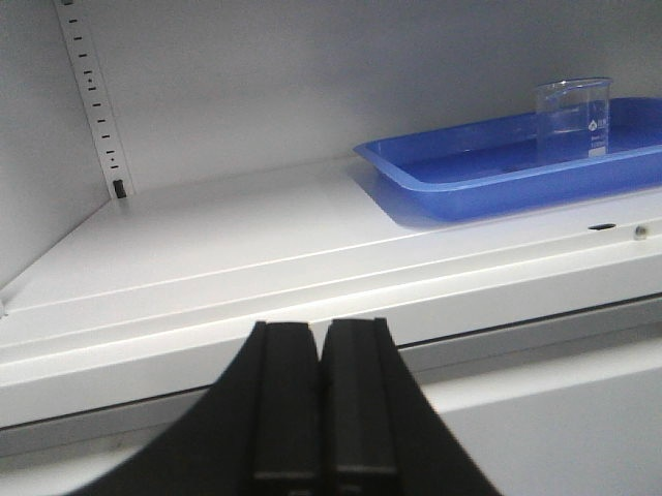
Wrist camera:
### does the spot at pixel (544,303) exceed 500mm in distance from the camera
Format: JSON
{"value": false}

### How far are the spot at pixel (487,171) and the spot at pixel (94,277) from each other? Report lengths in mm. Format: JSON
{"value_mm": 347}

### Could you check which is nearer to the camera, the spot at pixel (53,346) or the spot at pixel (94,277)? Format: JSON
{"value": "spot at pixel (53,346)"}

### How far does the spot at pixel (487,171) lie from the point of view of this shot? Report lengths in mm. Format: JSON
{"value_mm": 477}

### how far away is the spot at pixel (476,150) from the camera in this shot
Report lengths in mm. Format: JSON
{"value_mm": 562}

